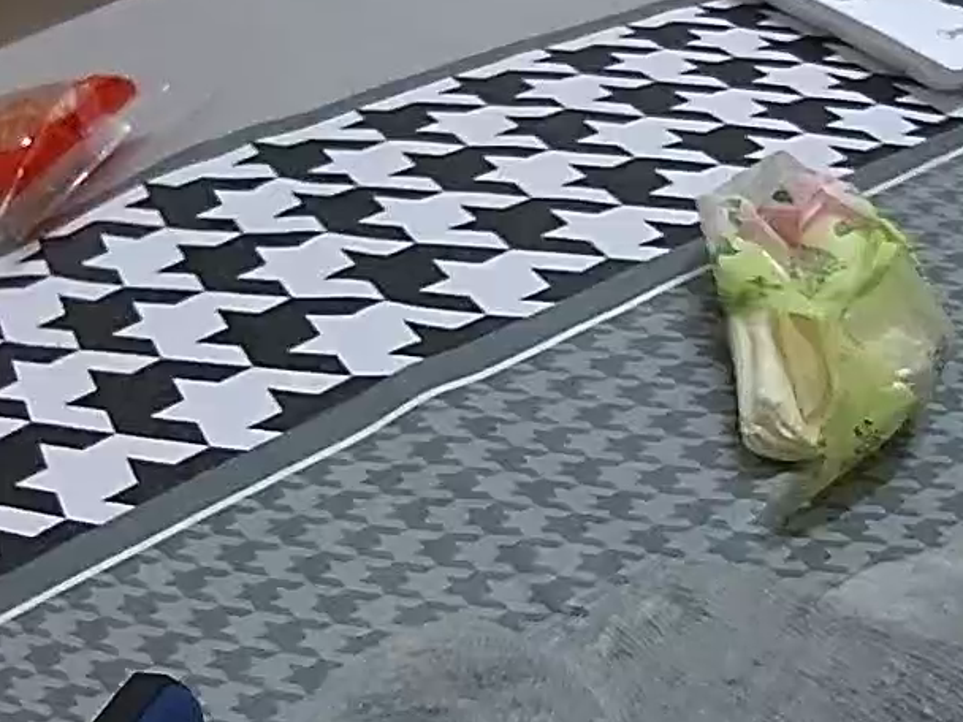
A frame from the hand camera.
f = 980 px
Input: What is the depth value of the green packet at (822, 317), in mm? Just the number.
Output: 187
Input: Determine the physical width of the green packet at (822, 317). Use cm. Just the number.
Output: 4.5
